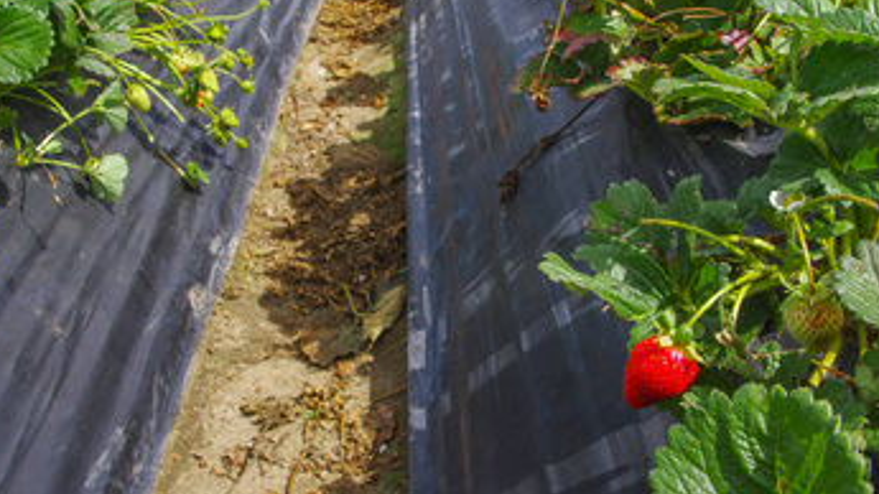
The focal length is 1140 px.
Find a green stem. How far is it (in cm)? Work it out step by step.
Location: (714, 238)
Edge pixels: (640, 220), (775, 253)
Size in the image = sqrt((775 - 640)^2 + (253 - 220)^2) = 139 px
Physical size: about 6.8 cm
Depth = focal length * physical size / size in the image = 1140 * 6.8 / 139 = 55.8 cm
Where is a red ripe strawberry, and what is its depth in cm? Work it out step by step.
Location: (656, 373)
Edge pixels: (622, 395), (684, 352)
Size in the image = sqrt((684 - 622)^2 + (395 - 352)^2) = 75 px
Physical size: about 3.3 cm
Depth = focal length * physical size / size in the image = 1140 * 3.3 / 75 = 50.2 cm
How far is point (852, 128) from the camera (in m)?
0.54
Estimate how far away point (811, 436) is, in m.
0.41
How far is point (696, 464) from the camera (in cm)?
42.6
